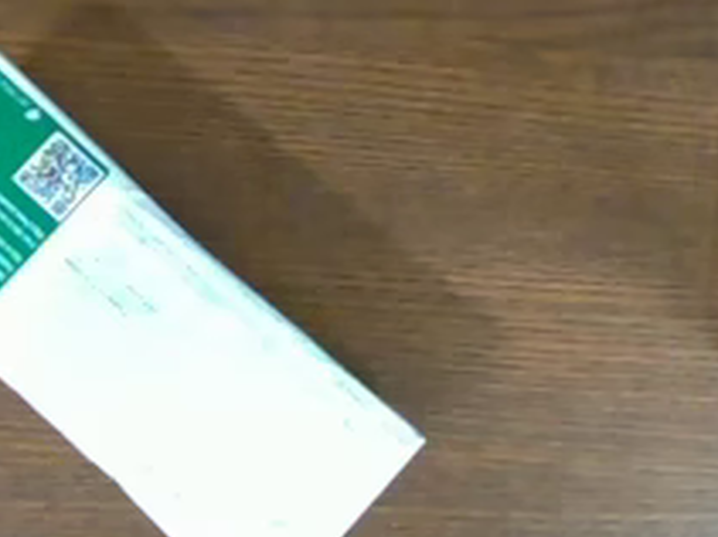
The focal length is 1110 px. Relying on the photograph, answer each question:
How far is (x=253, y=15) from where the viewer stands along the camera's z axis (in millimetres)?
254

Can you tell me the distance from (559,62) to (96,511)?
0.149 metres

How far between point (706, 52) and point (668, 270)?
0.176 ft

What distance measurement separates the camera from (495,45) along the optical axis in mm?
260

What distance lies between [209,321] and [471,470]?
77 millimetres

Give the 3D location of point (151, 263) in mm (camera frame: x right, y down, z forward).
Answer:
(-42, -1, 224)

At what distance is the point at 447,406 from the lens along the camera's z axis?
262 millimetres

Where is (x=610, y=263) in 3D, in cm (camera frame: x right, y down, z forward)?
(6.0, -0.2, 26.4)

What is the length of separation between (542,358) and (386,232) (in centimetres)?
4.7

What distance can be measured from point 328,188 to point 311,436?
6.0cm

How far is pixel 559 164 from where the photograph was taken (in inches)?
10.32

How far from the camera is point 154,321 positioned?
0.736 feet

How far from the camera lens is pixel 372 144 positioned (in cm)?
25.8

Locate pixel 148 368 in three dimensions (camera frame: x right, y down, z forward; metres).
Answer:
(-0.042, 0.020, 0.225)

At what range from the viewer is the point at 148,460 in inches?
8.89

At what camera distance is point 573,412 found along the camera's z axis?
0.867ft

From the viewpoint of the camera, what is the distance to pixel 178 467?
0.226 meters

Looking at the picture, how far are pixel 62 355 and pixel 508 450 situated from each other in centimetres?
10.5
